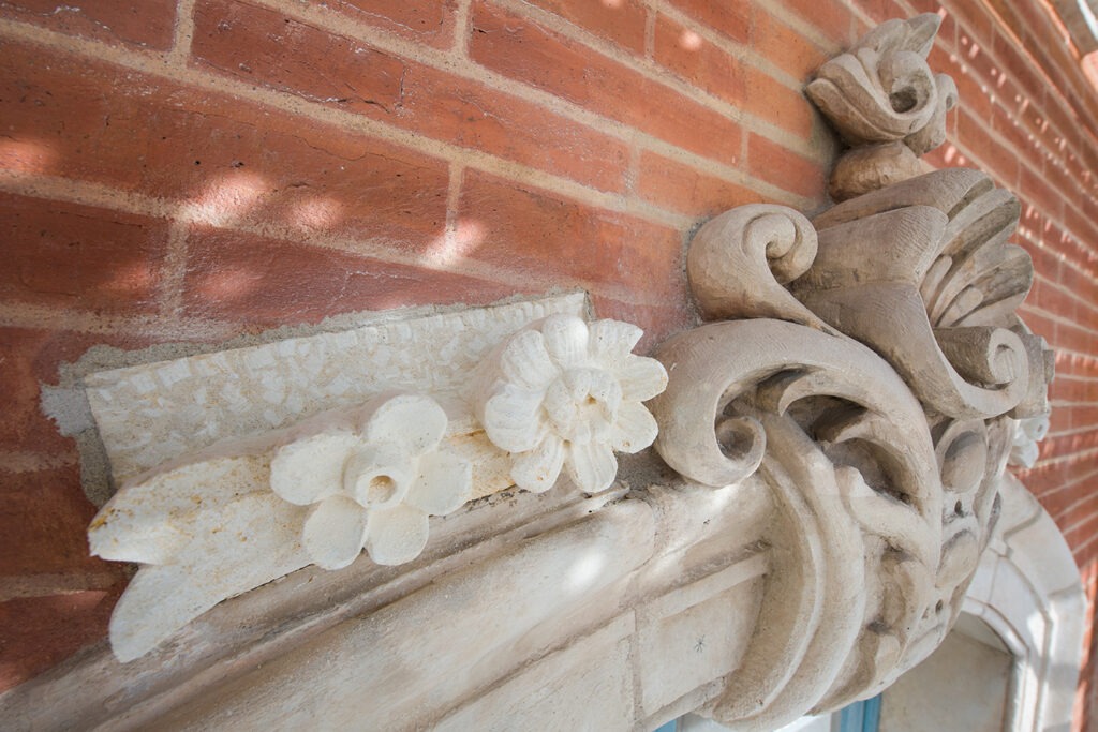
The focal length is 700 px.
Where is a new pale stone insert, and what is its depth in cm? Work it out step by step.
Pixel: (349, 445)
Opposite edges: (93, 523), (655, 361)
Size in pixels = sqrt((655 - 93)^2 + (523 - 361)^2) = 585 px
Actual size: about 30.1 cm
Distance = focal length * actual size / size in pixels = 700 * 30.1 / 585 = 36.0 cm
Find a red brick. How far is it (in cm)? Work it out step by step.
Pixel: (310, 280)
Opposite edges: (188, 273), (514, 289)
Size in pixels = sqrt((514 - 188)^2 + (289 - 273)^2) = 326 px
Actual size: about 18.2 cm
Distance = focal length * actual size / size in pixels = 700 * 18.2 / 326 = 39.1 cm
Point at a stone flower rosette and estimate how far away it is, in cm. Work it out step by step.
Pixel: (372, 484)
Opposite edges: (302, 531), (456, 456)
Size in pixels = sqrt((456 - 302)^2 + (531 - 456)^2) = 171 px
Actual size: about 8.4 cm
Distance = focal length * actual size / size in pixels = 700 * 8.4 / 171 = 34.4 cm
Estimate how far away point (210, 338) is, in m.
0.369
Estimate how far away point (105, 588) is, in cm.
35.5
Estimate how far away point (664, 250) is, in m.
0.561
